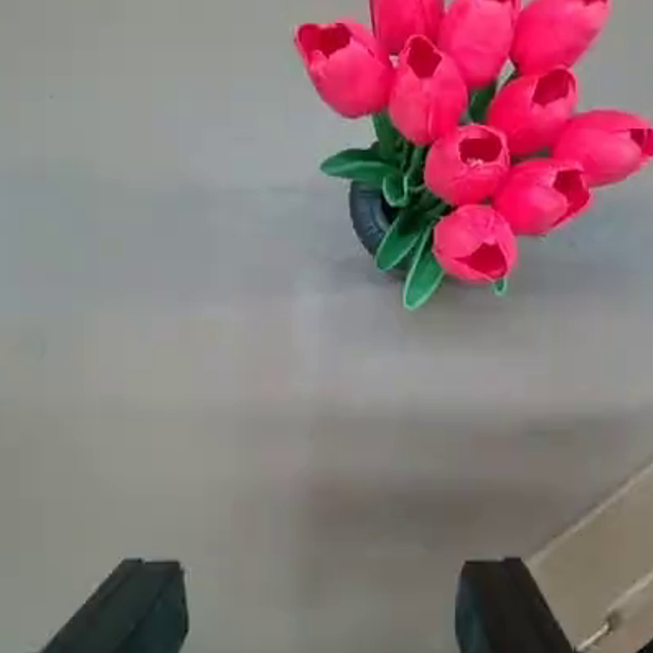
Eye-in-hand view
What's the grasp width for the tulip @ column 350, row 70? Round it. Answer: 3cm
